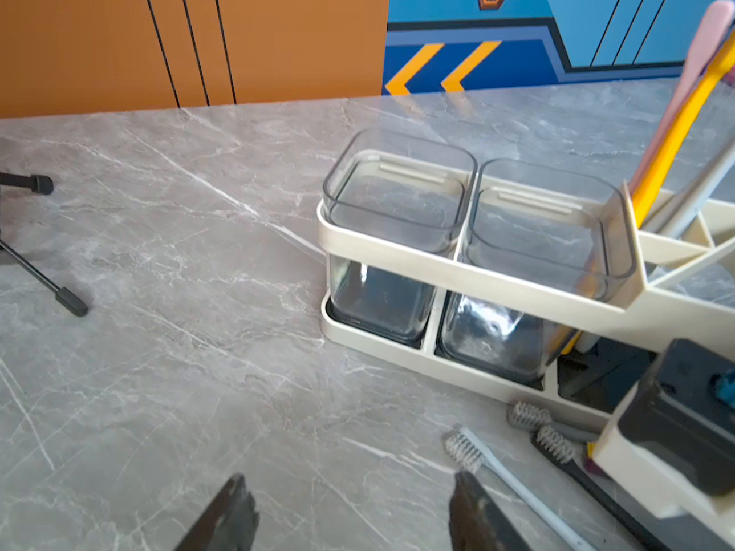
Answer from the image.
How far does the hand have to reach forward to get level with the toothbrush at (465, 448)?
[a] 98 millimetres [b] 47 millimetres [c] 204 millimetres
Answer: a
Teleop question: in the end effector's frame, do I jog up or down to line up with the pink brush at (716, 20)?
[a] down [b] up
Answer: b
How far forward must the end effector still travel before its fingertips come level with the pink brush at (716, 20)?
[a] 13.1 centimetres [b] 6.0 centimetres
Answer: a
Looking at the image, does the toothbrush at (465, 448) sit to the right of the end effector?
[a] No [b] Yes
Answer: b
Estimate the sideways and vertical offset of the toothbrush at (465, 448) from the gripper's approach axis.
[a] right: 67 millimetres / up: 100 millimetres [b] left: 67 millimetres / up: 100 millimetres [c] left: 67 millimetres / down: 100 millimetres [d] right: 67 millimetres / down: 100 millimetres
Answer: d
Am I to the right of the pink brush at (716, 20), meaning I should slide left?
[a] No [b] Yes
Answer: a
